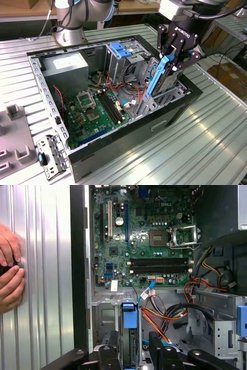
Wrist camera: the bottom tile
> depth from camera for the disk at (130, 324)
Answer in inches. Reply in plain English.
The disk at (130, 324) appears at a camera distance of 9 in.
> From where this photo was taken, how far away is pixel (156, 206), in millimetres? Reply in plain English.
The distance from the camera to pixel (156, 206) is 376 mm.
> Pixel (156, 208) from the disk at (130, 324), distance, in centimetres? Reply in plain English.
The 3D distance between pixel (156, 208) and the disk at (130, 324) comes to 29 cm.
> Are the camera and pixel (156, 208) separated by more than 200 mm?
yes
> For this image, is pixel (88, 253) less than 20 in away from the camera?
yes
